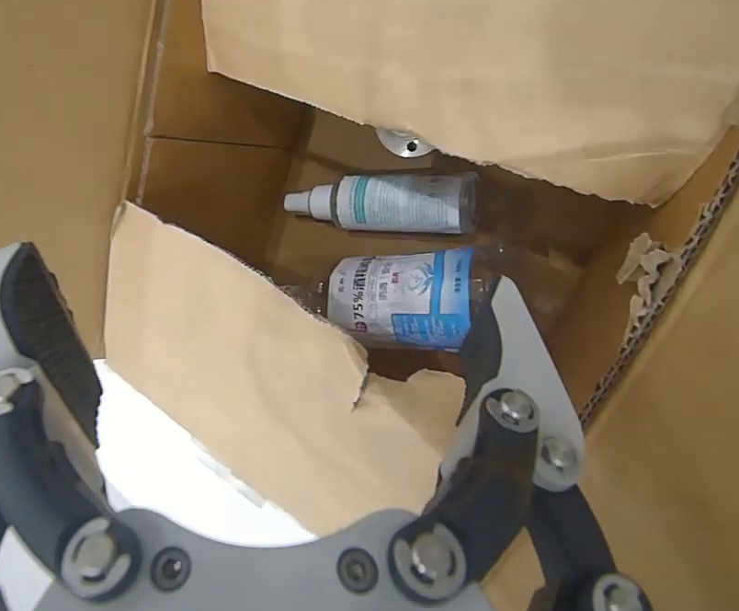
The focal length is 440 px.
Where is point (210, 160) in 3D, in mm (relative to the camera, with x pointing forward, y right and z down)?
(261, -99, -92)

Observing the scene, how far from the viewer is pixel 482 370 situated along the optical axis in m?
0.11

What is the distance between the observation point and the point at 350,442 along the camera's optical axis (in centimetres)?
20.2

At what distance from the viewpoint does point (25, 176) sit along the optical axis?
18.0cm

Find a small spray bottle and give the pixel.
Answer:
[385,201]

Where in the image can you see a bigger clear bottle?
(403, 303)

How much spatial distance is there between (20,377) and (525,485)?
0.295 feet

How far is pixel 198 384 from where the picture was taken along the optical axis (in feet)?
0.76

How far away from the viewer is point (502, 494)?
77 millimetres

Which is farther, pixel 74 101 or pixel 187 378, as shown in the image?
pixel 187 378

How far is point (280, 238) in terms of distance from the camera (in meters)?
0.36

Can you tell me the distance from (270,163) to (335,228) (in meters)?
0.07

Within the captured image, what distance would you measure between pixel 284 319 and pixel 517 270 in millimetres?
156

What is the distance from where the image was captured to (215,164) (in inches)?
10.46

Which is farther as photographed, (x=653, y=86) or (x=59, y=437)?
(x=653, y=86)

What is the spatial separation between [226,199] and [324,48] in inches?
6.02

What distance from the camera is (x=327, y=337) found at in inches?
7.57

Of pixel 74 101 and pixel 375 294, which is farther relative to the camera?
pixel 375 294

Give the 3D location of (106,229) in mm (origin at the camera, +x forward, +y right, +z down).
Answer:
(224, -149, -42)
